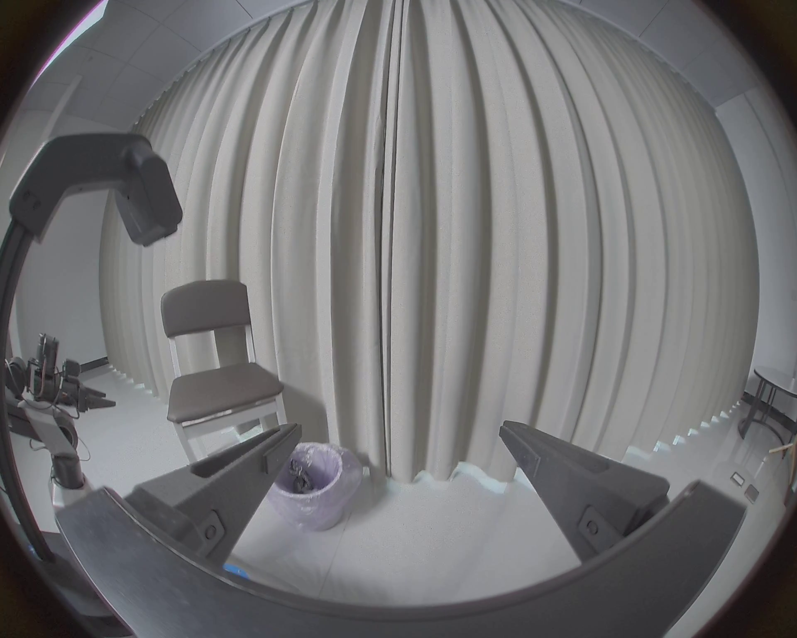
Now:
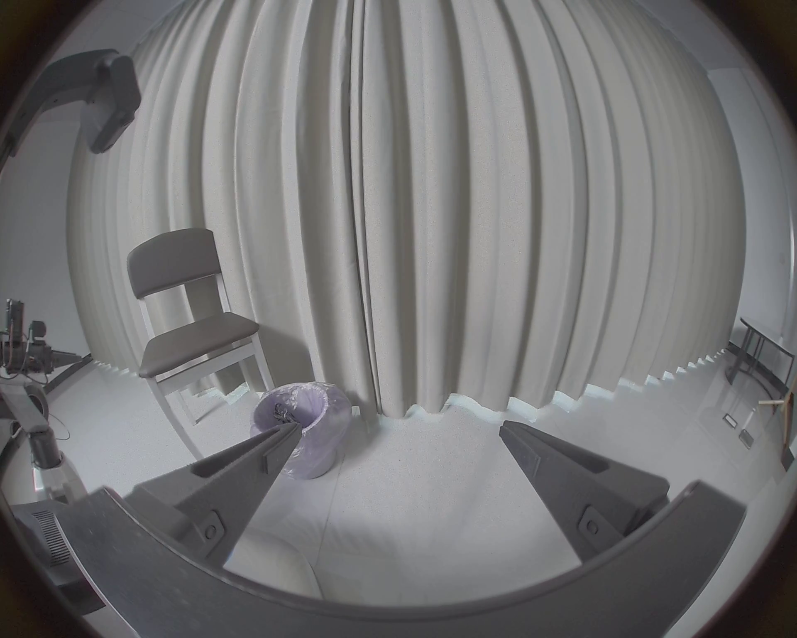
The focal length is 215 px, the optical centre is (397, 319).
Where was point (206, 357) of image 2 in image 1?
[230, 411]
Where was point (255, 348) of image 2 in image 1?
[277, 407]
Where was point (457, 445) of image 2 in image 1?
[460, 513]
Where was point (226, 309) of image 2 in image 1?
[251, 359]
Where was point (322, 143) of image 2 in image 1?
[354, 225]
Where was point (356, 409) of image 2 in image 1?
[366, 469]
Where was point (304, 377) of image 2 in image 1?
[320, 436]
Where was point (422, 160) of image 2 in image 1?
[446, 248]
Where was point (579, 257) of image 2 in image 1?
[590, 339]
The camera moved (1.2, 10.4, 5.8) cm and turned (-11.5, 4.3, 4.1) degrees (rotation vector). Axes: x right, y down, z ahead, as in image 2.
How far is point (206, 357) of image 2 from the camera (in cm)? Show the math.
Same point in image 1: (230, 411)
Lens distortion: too large to triangulate
Estimated depth ~ 48.0 cm
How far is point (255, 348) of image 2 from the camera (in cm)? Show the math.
Same point in image 1: (277, 407)
Lens distortion: too large to triangulate
Estimated depth ~ 60.3 cm
